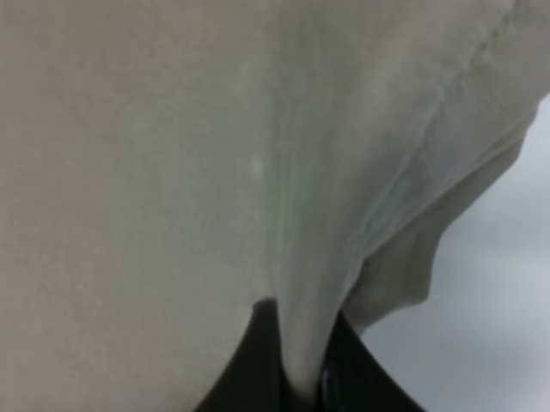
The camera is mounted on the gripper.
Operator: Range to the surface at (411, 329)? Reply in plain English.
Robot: The surface at (411, 329) has a depth from the camera of 10.4 in.
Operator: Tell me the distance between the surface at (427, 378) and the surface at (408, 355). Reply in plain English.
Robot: Measured in 3D, the distance from the surface at (427, 378) to the surface at (408, 355) is 0.8 in.
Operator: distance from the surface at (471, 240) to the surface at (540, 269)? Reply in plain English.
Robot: A string stretched from the surface at (471, 240) to the surface at (540, 269) would measure 2.0 in.
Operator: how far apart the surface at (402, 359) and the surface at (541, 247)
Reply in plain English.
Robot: The segment joining the surface at (402, 359) and the surface at (541, 247) has a length of 3.8 in.
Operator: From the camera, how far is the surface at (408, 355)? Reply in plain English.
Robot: The range from the camera to the surface at (408, 355) is 10.5 in.
